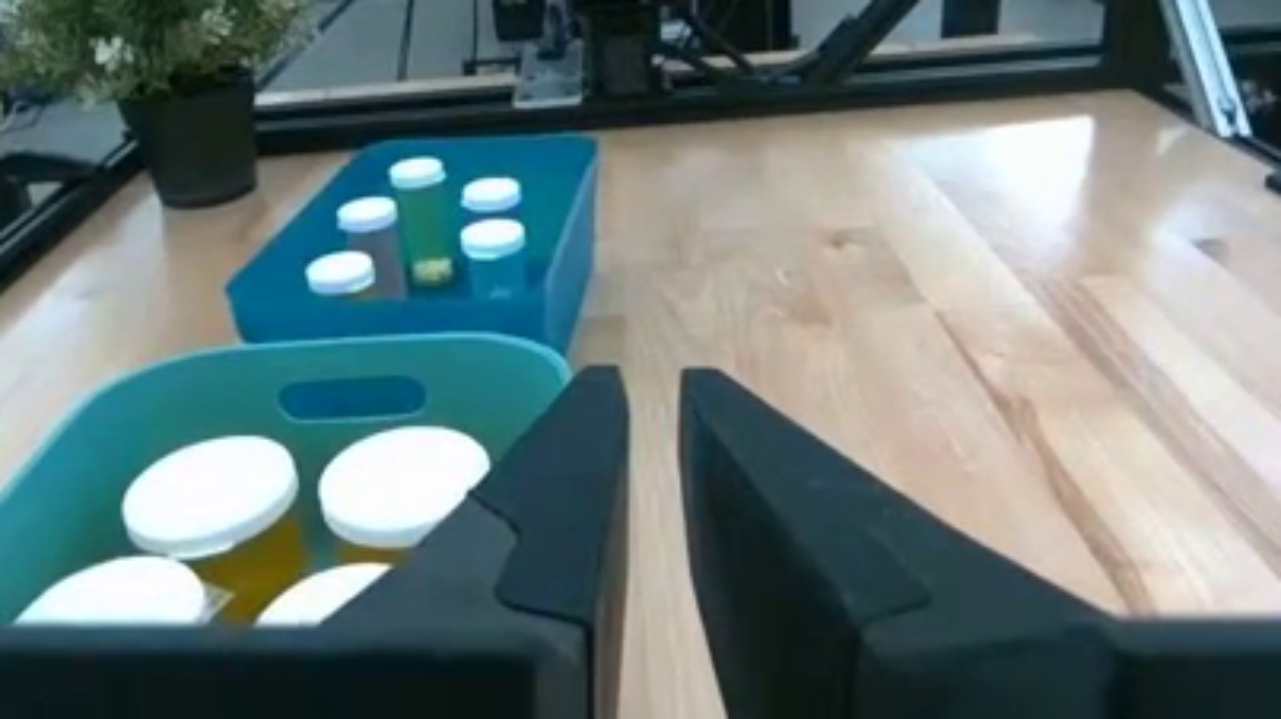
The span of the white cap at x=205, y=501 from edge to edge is 4.4 centimetres.
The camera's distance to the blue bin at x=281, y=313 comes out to 38.2 centimetres.
